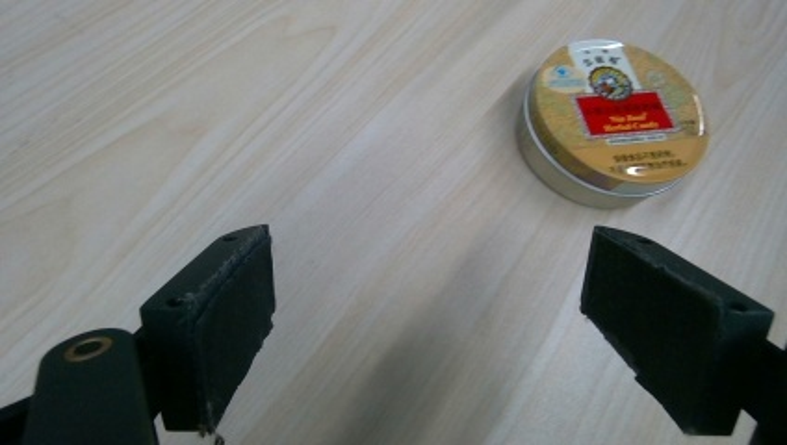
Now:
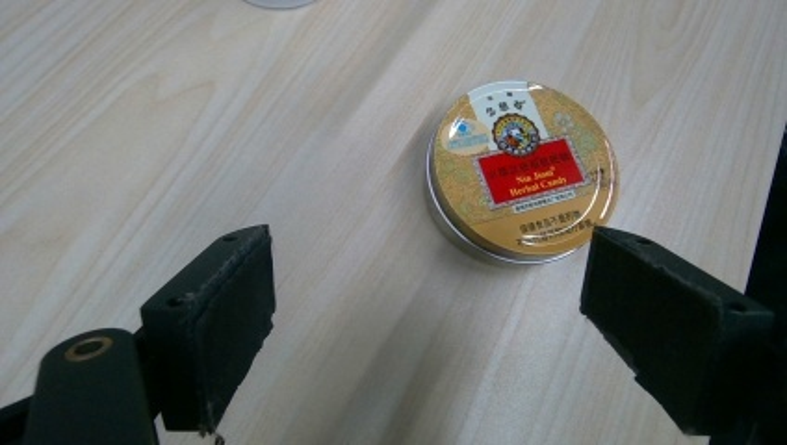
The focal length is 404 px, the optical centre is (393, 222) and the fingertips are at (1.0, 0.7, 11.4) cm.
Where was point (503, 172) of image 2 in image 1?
[598, 111]
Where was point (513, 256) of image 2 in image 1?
[604, 184]
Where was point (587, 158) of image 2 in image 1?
[677, 110]
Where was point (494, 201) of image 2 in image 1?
[590, 132]
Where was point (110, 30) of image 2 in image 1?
out of view
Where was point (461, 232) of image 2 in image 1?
[555, 160]
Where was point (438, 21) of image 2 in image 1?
[533, 1]
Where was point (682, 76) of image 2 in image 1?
[766, 68]
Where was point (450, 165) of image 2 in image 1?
[549, 99]
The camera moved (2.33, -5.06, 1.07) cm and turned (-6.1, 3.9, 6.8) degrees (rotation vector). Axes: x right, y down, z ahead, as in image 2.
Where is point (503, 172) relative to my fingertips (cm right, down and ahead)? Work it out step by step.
In image 1: (598, 111)
Lens distortion: small
With the camera's turn undone = (598, 111) rotated by (6.1, -3.9, -6.8) degrees = (555, 45)
Disparity in y = 45 - 172 = -127 px
Pixels from centre = 45 - 222 = -177 px
Depth = (focal length * move down - pixels from centre * move ahead) / disparity = (404 * (-5.06) - (-177) * 1.07) / (-127) = (-2044.24 - (-189.39)) / (-127) = -1854.85 / (-127) = 14.6 cm
Right of the camera = (x - centre x) * depth / focal length = (503 - 393) * 14.6 / 404 = 4.0 cm
Down from the camera = (y - centre y) * depth / focal length = (172 - 222) * 14.6 / 404 = -1.8 cm
Offset = (right, down, depth) - fingertips = (4.0, -1.8, 14.6) - (1.0, 0.7, 11.4) = (3.0, -2.5, 3.2) cm
Between the fingers? no
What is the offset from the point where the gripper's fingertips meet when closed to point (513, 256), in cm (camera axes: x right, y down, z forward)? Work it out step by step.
In image 1: (604, 184)
Lens distortion: small
With the camera's turn undone = (604, 184) rotated by (6.1, -3.9, -6.8) degrees = (565, 119)
Disparity in y = 119 - 256 = -137 px
Pixels from centre = 119 - 222 = -103 px
Depth = (focal length * move down - pixels from centre * move ahead) / disparity = (404 * (-5.06) - (-103) * 1.07) / (-137) = (-2044.24 - (-110.21)) / (-137) = -1934.03 / (-137) = 14.1 cm
Right of the camera = (x - centre x) * depth / focal length = (513 - 393) * 14.1 / 404 = 4.2 cm
Down from the camera = (y - centre y) * depth / focal length = (256 - 222) * 14.1 / 404 = 1.2 cm
Offset = (right, down, depth) - fingertips = (4.2, 1.2, 14.1) - (1.0, 0.7, 11.4) = (3.2, 0.5, 2.7) cm
Between the fingers? no
